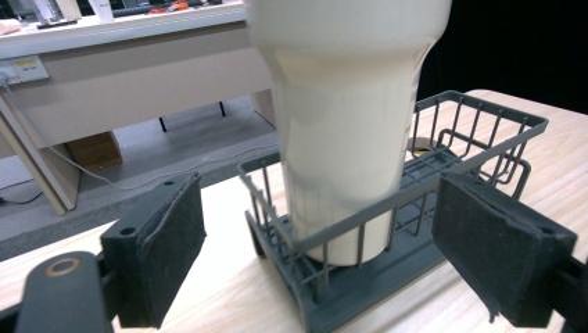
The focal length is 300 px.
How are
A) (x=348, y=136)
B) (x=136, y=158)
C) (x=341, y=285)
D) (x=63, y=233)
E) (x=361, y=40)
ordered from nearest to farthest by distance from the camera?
(x=361, y=40)
(x=348, y=136)
(x=341, y=285)
(x=63, y=233)
(x=136, y=158)

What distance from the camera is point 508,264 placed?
2.57 inches

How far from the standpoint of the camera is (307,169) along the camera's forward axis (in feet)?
0.564

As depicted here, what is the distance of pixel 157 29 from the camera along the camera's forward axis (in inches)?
46.50

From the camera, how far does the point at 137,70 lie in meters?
1.242

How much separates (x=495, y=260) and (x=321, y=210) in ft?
0.384

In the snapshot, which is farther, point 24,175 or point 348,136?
point 24,175

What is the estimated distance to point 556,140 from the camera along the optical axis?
41.2 cm

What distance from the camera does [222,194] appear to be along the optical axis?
369 millimetres

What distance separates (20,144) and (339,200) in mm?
1483

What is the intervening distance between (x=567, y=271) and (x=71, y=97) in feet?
4.882

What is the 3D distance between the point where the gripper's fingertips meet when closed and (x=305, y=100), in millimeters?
51

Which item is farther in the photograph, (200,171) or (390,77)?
(200,171)

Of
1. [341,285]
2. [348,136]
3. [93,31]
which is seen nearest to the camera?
[348,136]

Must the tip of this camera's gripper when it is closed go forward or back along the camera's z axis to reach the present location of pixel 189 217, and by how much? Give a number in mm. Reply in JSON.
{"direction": "back", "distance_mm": 25}

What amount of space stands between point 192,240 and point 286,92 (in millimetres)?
89

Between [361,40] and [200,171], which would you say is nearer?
[361,40]

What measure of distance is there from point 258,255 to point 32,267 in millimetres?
232

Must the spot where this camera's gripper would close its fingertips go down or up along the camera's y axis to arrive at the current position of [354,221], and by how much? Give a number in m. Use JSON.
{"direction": "down", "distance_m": 0.023}

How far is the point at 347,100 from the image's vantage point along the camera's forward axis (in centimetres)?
13.9

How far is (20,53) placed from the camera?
1032 millimetres

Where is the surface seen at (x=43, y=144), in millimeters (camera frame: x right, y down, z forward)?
(-1021, -89, 1218)

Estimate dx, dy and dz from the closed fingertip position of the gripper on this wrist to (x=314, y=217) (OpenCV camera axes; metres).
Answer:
(0.003, 0.024, 0.073)

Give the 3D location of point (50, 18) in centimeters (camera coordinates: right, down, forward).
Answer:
(-98.9, -60.2, 121.6)

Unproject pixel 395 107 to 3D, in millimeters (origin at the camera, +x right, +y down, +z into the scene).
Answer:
(50, -29, 147)

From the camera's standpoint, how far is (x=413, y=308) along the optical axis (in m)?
0.231

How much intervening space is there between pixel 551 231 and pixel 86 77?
1.450 metres
